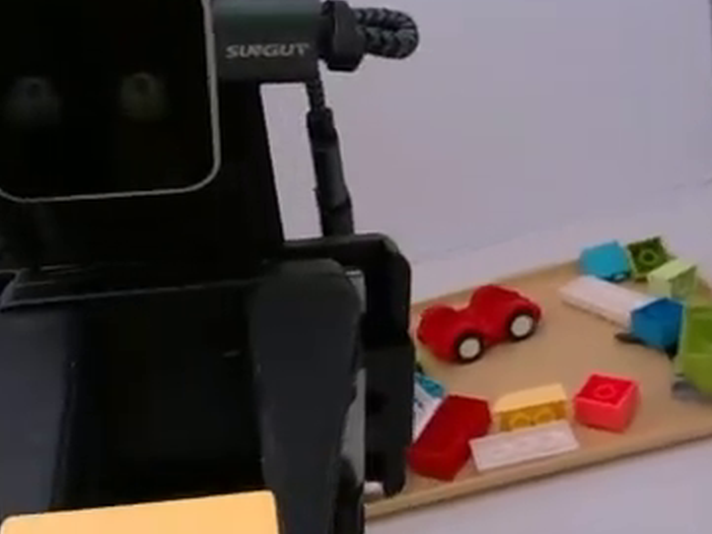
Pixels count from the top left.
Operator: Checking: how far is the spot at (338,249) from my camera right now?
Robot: 0.169 m.
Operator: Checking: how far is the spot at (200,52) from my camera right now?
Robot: 0.115 m.
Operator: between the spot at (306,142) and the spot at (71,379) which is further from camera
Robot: The spot at (306,142).
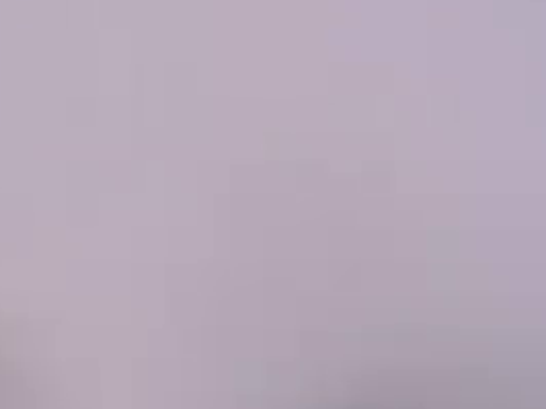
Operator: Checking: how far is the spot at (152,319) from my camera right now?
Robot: 0.169 m.
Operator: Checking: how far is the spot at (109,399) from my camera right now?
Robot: 0.162 m.
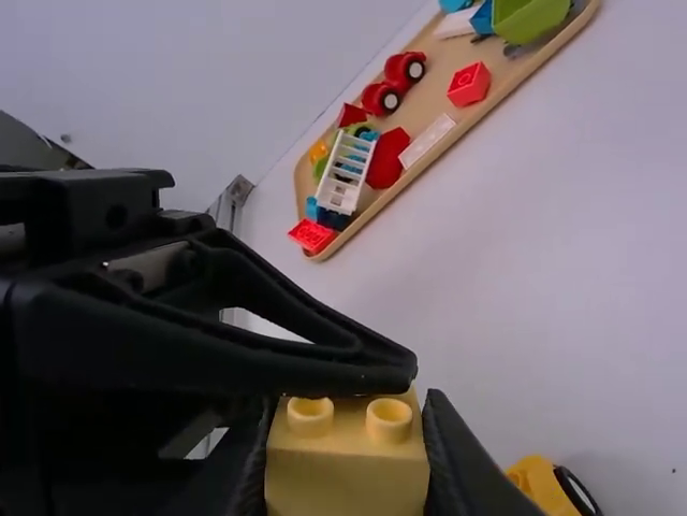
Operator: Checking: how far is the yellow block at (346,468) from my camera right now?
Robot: 0.080 m.
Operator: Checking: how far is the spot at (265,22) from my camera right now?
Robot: 0.664 m.
